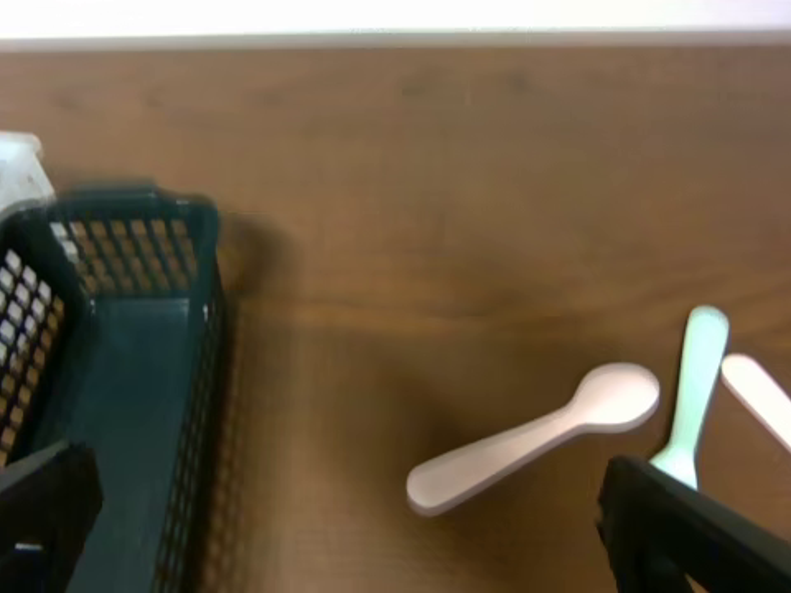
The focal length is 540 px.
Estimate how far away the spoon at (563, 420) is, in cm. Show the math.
Actual size ≈ 15.8 cm
Endpoints: (407, 489), (656, 379)
Size in pixels = √((656 - 407)² + (489 - 379)²) = 272 px
Depth = focal length × actual size / size in pixels = 540 × 15.8 / 272 = 31.4 cm
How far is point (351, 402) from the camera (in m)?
0.314
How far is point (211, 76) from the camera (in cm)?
51.4
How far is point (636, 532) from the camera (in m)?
0.083
